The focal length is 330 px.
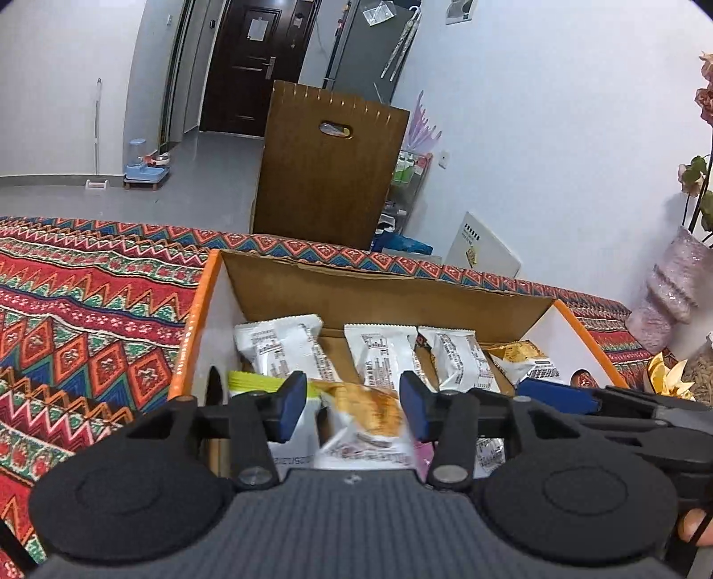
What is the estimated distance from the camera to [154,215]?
1745 millimetres

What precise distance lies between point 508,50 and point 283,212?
4.050 feet

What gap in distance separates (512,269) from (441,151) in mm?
884

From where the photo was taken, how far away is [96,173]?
1.816 metres

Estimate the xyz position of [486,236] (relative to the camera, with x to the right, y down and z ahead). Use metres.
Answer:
(0.516, -0.234, 1.214)

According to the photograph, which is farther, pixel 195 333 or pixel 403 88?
pixel 403 88

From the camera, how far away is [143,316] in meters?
0.232

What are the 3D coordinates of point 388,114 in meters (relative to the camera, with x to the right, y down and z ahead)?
(0.100, -0.530, 0.863)

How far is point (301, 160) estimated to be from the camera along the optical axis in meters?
0.859

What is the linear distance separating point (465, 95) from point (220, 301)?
1710mm

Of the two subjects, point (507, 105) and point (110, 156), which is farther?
point (110, 156)

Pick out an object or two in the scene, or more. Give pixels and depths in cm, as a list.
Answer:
- patterned cloth (89, 312): 21.3 cm

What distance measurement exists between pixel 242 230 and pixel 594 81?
1875 millimetres

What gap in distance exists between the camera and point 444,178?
1587mm

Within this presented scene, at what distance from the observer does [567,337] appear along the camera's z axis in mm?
284

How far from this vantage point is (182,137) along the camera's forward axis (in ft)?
10.664

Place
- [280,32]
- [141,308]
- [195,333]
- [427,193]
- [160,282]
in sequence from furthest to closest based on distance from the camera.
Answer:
1. [280,32]
2. [427,193]
3. [160,282]
4. [141,308]
5. [195,333]

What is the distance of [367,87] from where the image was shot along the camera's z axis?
2.322 metres
